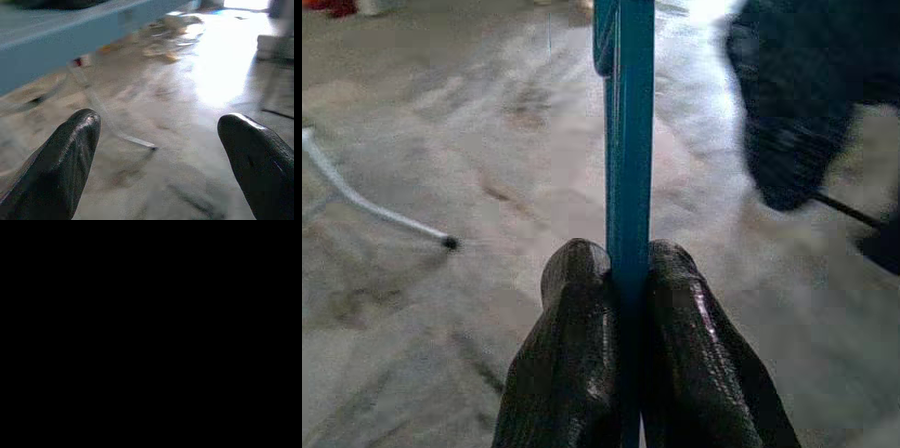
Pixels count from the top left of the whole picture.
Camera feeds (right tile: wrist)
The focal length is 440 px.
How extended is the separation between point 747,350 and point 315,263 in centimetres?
101.3

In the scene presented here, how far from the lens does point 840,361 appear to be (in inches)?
31.72

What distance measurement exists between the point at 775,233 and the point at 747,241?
0.070 m

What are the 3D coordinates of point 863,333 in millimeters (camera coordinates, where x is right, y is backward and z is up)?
(490, -833, -207)

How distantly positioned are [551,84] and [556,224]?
50.5 cm

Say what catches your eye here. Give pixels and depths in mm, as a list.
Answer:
- slim metal frame leg (316, 162): 767 mm

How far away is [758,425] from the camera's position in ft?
0.186

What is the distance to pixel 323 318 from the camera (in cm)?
80.8

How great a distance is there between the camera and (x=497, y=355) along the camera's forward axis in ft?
2.526

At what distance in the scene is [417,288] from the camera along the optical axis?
84.5 centimetres

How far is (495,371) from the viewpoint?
0.752 meters

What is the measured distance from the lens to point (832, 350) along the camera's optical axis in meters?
0.814

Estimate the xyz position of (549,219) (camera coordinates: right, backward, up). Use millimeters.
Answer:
(-112, -951, 11)

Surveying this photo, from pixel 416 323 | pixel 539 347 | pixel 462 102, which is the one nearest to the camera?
pixel 539 347

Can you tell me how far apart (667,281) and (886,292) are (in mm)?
982

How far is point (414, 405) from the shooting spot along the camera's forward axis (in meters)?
0.715

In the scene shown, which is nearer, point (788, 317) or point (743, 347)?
point (743, 347)

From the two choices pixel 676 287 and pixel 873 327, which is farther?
pixel 873 327
